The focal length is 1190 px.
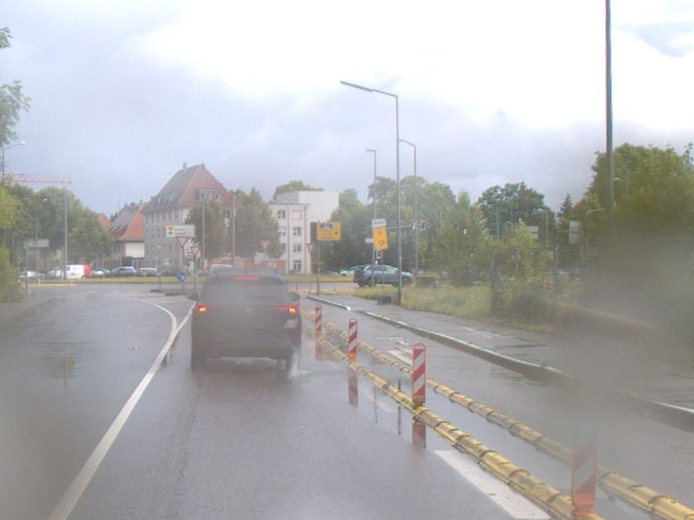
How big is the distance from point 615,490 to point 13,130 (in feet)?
51.9

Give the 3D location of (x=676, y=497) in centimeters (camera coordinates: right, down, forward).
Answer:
(245, 170, 919)

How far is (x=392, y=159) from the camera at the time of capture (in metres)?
51.7

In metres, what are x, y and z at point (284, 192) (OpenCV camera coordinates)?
(-3.93, -4.05, 75.08)

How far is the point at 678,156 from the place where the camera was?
1590 inches

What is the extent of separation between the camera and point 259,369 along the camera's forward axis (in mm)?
18246

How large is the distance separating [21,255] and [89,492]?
2510 inches

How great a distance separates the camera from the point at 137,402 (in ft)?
49.2

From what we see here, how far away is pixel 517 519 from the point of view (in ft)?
25.6

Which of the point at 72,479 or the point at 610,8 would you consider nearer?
the point at 72,479

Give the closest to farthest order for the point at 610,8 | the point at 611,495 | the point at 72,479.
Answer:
1. the point at 611,495
2. the point at 72,479
3. the point at 610,8

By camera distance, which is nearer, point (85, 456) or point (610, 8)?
point (85, 456)

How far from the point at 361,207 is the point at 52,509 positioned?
43.8 metres

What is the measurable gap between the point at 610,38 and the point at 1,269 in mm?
41225

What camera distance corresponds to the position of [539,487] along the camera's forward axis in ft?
25.5

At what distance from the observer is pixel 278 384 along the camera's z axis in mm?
18175

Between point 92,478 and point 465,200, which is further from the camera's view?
point 465,200

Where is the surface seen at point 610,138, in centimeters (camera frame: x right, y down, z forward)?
(506, -223, 2360)

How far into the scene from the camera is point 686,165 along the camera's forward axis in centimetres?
4133

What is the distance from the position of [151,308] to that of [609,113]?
403 inches

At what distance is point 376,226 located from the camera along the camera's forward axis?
51.8m

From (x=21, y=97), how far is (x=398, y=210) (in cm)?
2932

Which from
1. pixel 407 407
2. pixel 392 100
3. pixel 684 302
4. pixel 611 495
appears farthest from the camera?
pixel 392 100
